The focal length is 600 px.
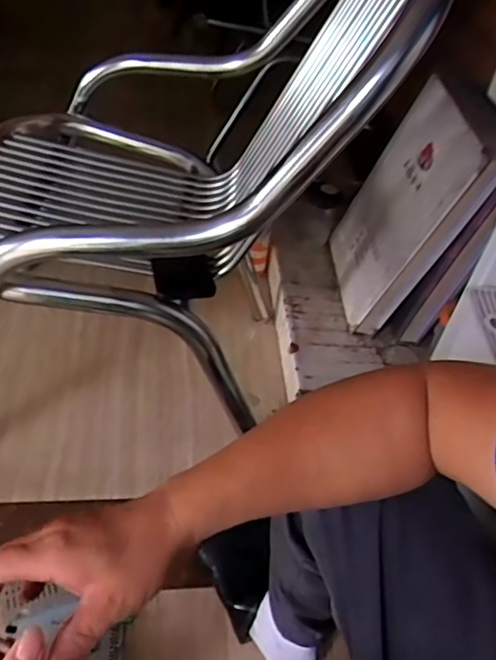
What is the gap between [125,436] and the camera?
1062 mm

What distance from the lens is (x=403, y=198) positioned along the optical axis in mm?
1217

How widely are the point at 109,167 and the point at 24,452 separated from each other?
1.706 feet

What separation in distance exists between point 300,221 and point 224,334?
0.381m

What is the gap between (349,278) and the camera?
132.3 centimetres

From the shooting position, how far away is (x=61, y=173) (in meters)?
0.972

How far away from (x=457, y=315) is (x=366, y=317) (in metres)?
0.496

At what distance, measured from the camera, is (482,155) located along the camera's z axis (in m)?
1.003

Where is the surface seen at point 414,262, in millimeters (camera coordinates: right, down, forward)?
(318, -129, 1136)

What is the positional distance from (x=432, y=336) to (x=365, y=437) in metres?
0.870

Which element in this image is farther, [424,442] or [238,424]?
[238,424]

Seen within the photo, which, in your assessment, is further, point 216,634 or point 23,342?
point 23,342

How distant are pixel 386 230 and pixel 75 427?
2.388 feet

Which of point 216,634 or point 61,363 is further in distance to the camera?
point 61,363

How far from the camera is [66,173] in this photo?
977 mm

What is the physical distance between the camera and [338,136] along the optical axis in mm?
559

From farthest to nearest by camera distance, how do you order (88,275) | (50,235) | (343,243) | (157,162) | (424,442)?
1. (343,243)
2. (157,162)
3. (88,275)
4. (50,235)
5. (424,442)

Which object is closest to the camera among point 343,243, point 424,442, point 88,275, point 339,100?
point 424,442

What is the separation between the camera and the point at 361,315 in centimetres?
124.2

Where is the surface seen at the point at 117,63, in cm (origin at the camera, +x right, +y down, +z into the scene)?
(-22.7, -46.5, 104.5)

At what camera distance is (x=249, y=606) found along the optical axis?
0.829 meters

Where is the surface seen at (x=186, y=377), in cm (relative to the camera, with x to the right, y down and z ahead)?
(-11.5, 8.8, 111.2)

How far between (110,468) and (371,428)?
0.698m
